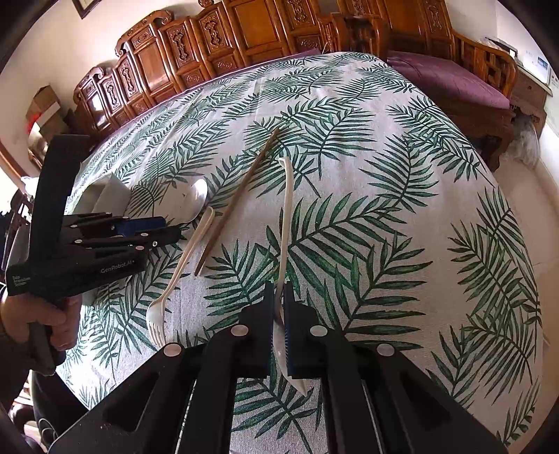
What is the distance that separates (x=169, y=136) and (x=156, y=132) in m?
0.10

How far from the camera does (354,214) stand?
17.4 centimetres

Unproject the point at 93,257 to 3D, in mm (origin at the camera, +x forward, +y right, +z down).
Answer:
(103, -122, 14)

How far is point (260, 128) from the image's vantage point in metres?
0.28

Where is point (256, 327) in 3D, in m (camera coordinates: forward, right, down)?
(0.084, -0.009, 0.038)

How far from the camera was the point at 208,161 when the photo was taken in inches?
10.67

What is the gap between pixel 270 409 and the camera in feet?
0.37

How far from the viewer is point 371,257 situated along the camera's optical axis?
0.15 metres

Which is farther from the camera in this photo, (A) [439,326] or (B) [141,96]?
(B) [141,96]

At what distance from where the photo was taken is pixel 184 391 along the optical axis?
5.7cm

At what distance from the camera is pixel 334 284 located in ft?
0.49

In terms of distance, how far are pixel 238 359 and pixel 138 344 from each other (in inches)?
6.61

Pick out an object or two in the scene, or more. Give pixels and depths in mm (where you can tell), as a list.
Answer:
- white plastic spoon (287, 210)
- white plastic fork (182, 265): 181 mm
- brown chopstick (237, 198): 217 mm
- spoon bowl (197, 199): 229 mm

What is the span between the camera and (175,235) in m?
0.20

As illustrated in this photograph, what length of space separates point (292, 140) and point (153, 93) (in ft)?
4.75

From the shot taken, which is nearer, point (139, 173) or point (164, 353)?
point (164, 353)

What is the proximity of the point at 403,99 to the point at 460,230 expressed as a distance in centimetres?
24.4

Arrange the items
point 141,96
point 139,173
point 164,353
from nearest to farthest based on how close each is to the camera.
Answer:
point 164,353
point 139,173
point 141,96
